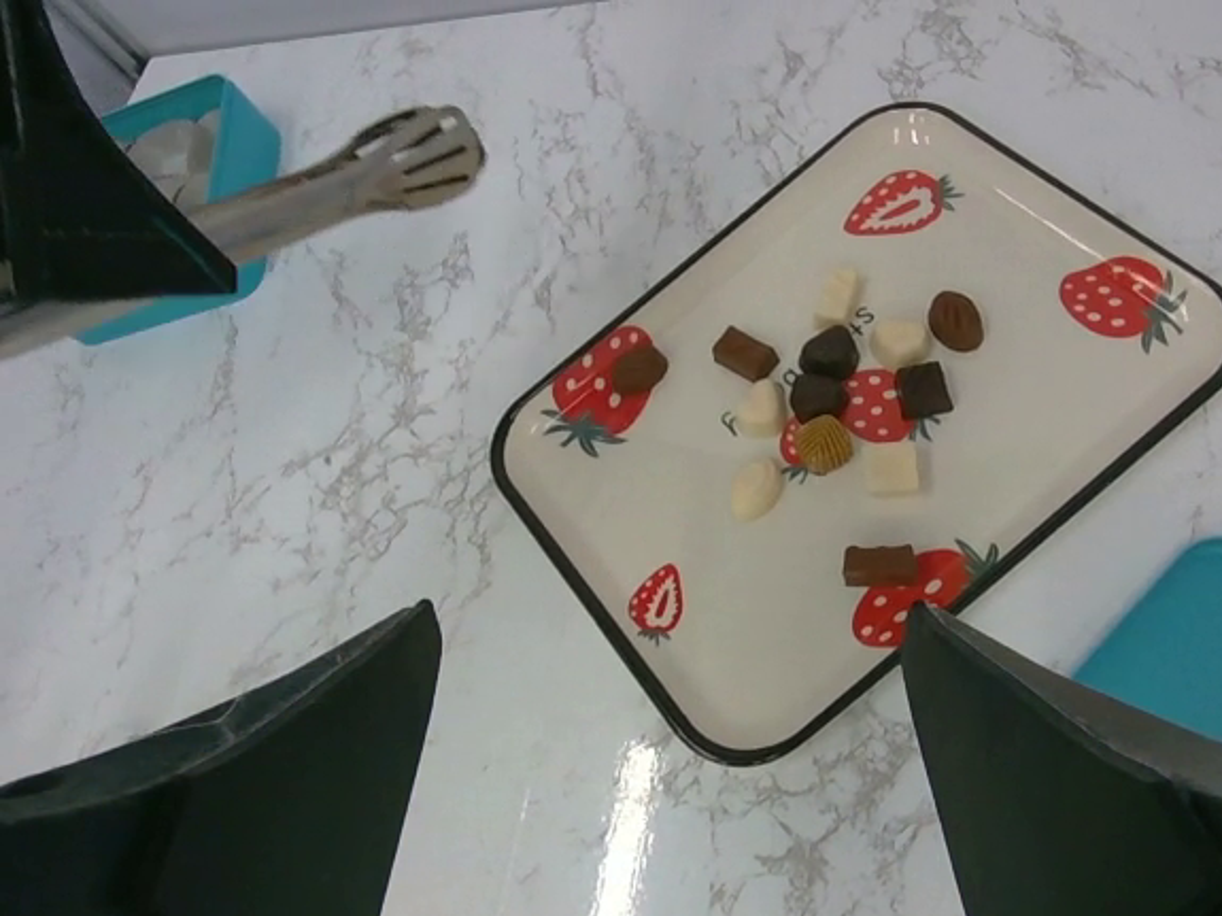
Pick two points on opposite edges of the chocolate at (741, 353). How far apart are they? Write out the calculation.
Physical size ≈ 3.7 cm
Opposite edges: (717, 340), (773, 371)
Size in pixels = sqrt((773 - 717)^2 + (371 - 340)^2) = 64 px
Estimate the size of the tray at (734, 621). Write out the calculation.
Physical size ≈ 35.4 cm
Opposite edges: (598, 623), (1097, 206)
Size in pixels = sqrt((1097 - 598)^2 + (623 - 206)^2) = 650 px
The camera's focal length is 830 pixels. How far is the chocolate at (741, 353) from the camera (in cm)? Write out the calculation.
Depth = focal length * physical size / size in pixels = 830 * 3.7 / 64 = 48.0 cm
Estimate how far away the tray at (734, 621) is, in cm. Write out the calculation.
Depth = focal length * physical size / size in pixels = 830 * 35.4 / 650 = 45.2 cm
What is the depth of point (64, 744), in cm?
53.7
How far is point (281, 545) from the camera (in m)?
0.544
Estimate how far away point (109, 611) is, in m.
0.566
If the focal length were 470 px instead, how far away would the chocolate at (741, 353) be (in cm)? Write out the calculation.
Depth = focal length * physical size / size in pixels = 470 * 3.7 / 64 = 27.2 cm
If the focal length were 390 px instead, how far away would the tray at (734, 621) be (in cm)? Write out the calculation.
Depth = focal length * physical size / size in pixels = 390 * 35.4 / 650 = 21.2 cm
